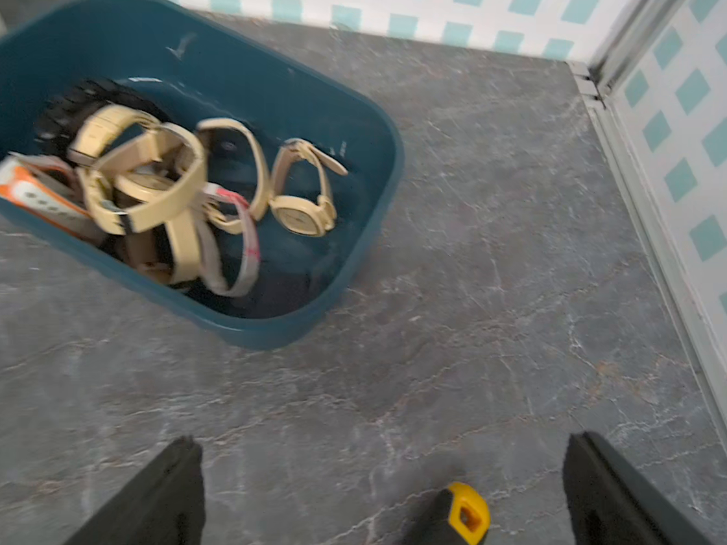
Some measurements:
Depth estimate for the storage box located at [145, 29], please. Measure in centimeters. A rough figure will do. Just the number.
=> 31
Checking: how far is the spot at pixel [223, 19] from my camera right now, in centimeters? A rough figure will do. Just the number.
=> 38
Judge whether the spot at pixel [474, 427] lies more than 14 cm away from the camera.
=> yes
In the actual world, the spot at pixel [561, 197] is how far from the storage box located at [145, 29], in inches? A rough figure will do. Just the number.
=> 13
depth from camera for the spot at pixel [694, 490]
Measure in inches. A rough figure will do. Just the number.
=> 11
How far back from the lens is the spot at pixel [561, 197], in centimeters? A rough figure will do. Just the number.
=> 35
